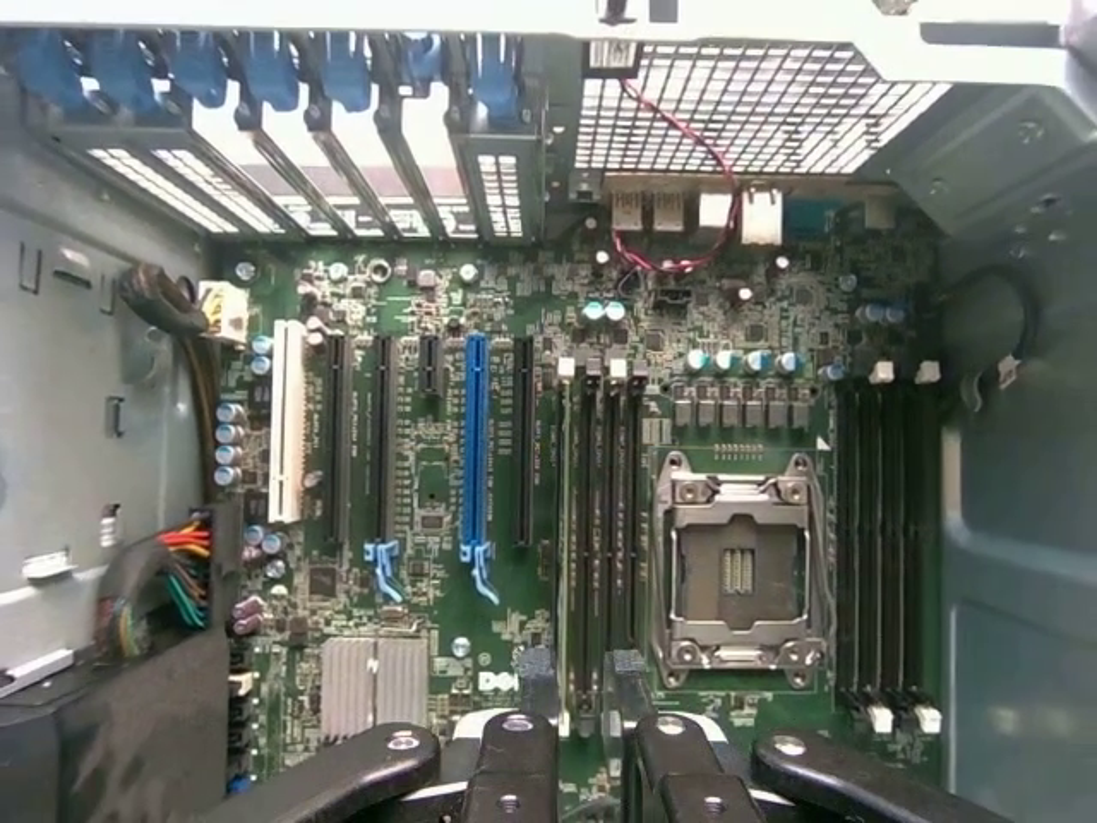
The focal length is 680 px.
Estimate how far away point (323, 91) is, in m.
0.191
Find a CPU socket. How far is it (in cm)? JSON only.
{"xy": [737, 558], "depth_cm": 29.8}
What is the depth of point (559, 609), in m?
0.289
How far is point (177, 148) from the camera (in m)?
0.207
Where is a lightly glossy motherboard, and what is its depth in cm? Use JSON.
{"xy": [501, 453], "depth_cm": 30.2}
